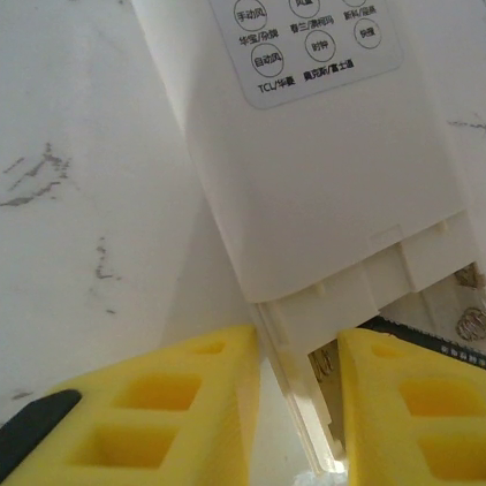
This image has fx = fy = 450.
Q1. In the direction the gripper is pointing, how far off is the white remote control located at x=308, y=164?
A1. About 0.8 cm.

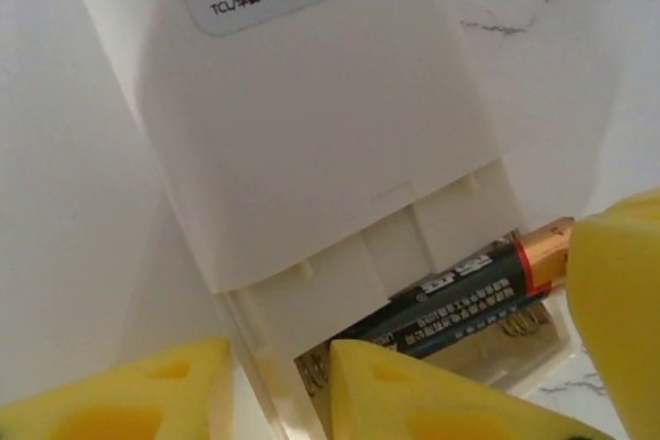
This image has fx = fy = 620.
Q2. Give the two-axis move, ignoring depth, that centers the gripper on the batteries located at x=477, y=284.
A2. Move 3.0 cm to the right and 1.2 cm up.

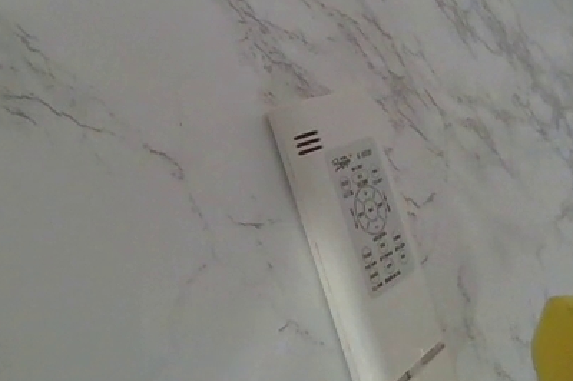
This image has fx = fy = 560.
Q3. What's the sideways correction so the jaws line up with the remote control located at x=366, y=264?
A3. It comes to 4.3 cm to the right.

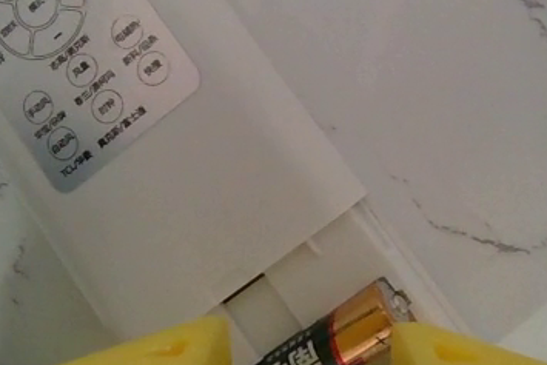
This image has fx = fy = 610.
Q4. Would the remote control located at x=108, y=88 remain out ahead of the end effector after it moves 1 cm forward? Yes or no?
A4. Yes.

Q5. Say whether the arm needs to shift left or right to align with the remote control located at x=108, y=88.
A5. From what I can see, left.

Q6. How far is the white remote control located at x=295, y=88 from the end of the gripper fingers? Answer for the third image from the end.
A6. 4.3 cm away.

